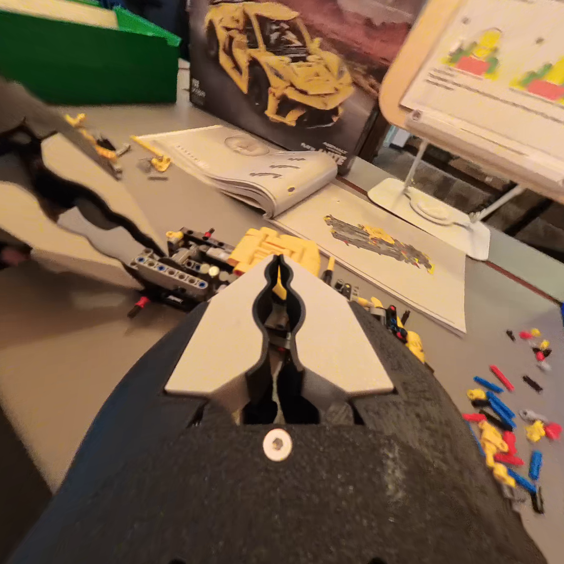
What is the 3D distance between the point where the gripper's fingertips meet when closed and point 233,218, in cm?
17.1

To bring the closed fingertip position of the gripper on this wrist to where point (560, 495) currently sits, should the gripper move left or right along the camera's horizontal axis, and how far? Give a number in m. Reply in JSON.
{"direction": "right", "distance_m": 0.206}

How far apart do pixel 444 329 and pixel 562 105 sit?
0.291 meters

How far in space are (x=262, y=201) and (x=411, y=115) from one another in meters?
0.241

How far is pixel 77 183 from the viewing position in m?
0.160

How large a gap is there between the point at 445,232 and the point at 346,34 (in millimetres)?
348

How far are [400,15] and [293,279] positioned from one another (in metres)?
0.452

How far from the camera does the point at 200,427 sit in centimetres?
5.3

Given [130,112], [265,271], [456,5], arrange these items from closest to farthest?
[265,271] → [456,5] → [130,112]

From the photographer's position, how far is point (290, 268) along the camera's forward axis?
0.385 feet

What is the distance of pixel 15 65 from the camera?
31.8 centimetres

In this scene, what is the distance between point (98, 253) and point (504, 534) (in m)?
0.210

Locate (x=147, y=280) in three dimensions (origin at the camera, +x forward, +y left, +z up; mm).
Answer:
(181, 103, 1)

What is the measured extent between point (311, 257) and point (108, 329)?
0.528 feet

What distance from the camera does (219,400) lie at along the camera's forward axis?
0.208 feet

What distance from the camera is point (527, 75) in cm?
27.9

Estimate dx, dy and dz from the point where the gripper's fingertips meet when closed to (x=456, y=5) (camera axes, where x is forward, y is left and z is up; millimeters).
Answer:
(145, -220, 333)

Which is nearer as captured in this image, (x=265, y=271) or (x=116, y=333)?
(x=265, y=271)

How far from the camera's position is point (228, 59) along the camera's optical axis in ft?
1.455

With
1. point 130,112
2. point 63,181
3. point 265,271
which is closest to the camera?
point 265,271

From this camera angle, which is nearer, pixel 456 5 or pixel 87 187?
pixel 87 187

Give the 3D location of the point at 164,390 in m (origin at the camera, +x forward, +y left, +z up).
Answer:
(0.064, 0.032, -0.029)

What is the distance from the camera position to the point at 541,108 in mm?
278

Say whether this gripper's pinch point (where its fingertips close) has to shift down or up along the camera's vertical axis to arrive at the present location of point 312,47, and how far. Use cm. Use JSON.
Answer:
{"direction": "up", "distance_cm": 36.3}

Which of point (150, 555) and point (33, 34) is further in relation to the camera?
point (33, 34)

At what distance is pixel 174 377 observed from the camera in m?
0.067

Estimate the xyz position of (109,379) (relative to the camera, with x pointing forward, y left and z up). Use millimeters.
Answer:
(155, 113, -64)
